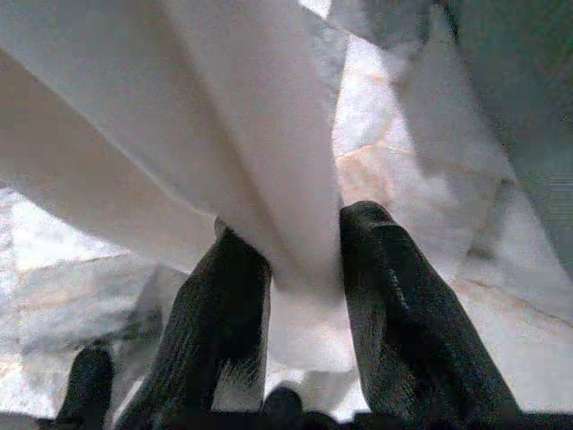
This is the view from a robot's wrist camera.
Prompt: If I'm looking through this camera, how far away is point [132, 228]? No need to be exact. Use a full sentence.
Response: The camera is separated from point [132, 228] by 0.10 meters.

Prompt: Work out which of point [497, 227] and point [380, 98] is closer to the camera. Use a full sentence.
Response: Comparing how far point [497, 227] and point [380, 98] are from the camera, the nearer is point [497, 227].

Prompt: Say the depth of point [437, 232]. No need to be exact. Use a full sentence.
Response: The scene depth at point [437, 232] is 0.64 meters.

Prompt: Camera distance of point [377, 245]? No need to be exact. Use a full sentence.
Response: The distance between the lens and point [377, 245] is 0.07 meters.

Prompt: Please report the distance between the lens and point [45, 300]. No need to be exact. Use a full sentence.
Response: The camera sees point [45, 300] at a depth of 0.66 meters.

